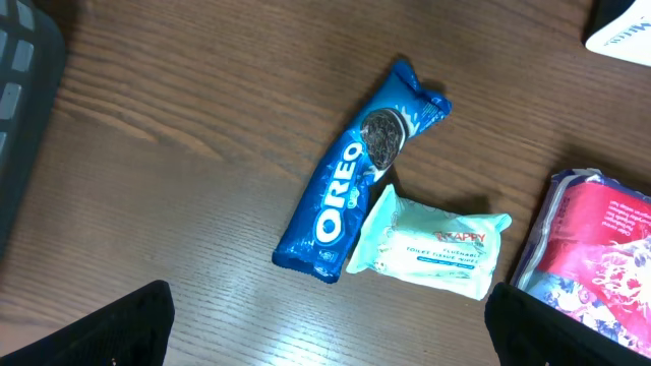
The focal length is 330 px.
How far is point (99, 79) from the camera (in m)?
0.285
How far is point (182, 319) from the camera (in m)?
0.300
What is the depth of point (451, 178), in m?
0.295
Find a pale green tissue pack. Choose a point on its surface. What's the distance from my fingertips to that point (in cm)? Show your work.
Where the fingertips would meet: pixel (325, 300), depth: about 9.5 cm
Pale green tissue pack: pixel (425, 245), depth: about 26.1 cm
Forward = object depth - fingertip depth = 26.1 - 9.5 = 16.6 cm
Right of the fingertips: about 7.7 cm
Down from the fingertips: about 1.5 cm
Distance = sqrt(forward^2 + right^2 + down^2) = sqrt(16.6^2 + 7.7^2 + 1.5^2) = 18.4 cm
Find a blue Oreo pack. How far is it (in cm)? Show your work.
Pixel: (405, 108)
Edge pixels: (296, 270), (419, 85)
Apparent size = sqrt((419 - 296)^2 + (270 - 85)^2) = 222 px
Actual size: about 18.7 cm
Distance = focal length * actual size / apparent size = 330 * 18.7 / 222 = 27.8 cm
